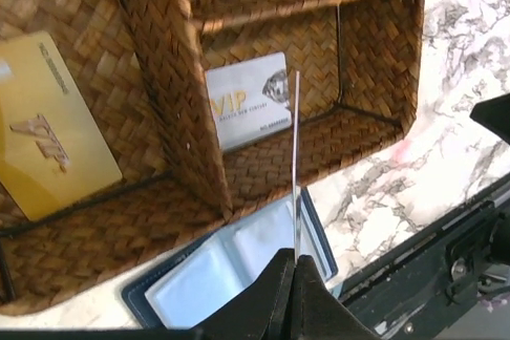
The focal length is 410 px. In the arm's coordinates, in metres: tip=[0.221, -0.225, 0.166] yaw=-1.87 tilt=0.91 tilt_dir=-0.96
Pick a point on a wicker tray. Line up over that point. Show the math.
Wicker tray: pixel (343, 18)
Spot straight below the gripper: (200, 224)
Offset right in the image ~ 0.134 m
Offset up in the image ~ 0.127 m
Image right, in the arm's axes = (cos(yaw), sin(yaw)) = (cos(-1.87), sin(-1.87)) = (-0.295, -0.956)
Image up, in the arm's axes = (-sin(yaw), cos(yaw)) = (0.956, -0.295)
Move = offset right * image right + offset up * image up = 0.134 * (-0.295, -0.956) + 0.127 * (0.956, -0.295) = (0.082, -0.166) m
New position = tip + move = (0.221, -0.225) + (0.082, -0.166) = (0.303, -0.391) m
Length of the move = sqrt(0.082**2 + (-0.166)**2) = 0.185 m
Already lined up (within 0.02 m)? 0.185 >= 0.02, so no
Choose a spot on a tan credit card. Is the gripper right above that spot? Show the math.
Tan credit card: pixel (36, 133)
Spot straight below the gripper: (200, 224)
Offset right in the image ~ -0.063 m
Offset up in the image ~ 0.047 m
Image right, in the arm's axes = (cos(yaw), sin(yaw)) = (cos(-1.87), sin(-1.87)) = (-0.295, -0.956)
Image up, in the arm's axes = (-sin(yaw), cos(yaw)) = (0.956, -0.295)
Move = offset right * image right + offset up * image up = -0.063 * (-0.295, -0.956) + 0.047 * (0.956, -0.295) = (0.064, 0.046) m
New position = tip + move = (0.221, -0.225) + (0.064, 0.046) = (0.285, -0.179) m
Length of the move = sqrt(0.064**2 + 0.046**2) = 0.079 m
Lined up (within 0.02 m)? 0.079 >= 0.02, so no
